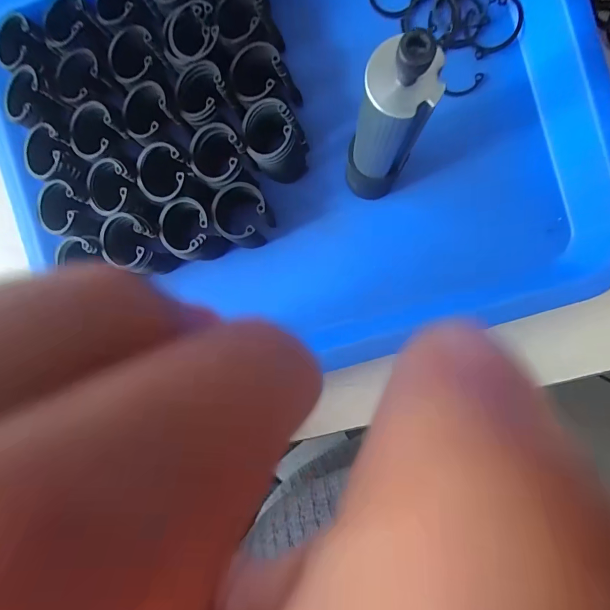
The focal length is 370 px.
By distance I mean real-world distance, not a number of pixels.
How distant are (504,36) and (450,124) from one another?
0.063 metres

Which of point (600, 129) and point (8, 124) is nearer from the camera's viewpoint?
point (600, 129)

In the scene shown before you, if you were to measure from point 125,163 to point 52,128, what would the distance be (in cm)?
5.3

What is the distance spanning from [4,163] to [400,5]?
11.41 inches

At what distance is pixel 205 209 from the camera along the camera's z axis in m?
0.234

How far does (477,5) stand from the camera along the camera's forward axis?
0.245 metres

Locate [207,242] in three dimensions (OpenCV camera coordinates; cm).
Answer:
(-6.3, -4.1, 23.6)

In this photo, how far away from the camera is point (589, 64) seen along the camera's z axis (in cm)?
21.8

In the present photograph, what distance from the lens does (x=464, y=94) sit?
0.823ft

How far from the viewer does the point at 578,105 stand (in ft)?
0.740

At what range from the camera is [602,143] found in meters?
0.220

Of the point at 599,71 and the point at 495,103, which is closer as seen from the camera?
the point at 599,71

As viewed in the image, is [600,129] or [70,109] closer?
[600,129]

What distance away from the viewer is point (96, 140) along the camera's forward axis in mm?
237

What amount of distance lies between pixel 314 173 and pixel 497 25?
154mm

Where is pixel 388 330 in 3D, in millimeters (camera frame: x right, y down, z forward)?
(62, 19, 271)

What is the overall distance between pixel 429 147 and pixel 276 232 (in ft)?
0.408

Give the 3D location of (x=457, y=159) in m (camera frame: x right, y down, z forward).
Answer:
(0.108, -0.103, 0.260)

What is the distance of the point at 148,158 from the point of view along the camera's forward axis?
9.43 inches

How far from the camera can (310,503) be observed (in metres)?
0.232

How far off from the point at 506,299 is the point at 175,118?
252 mm
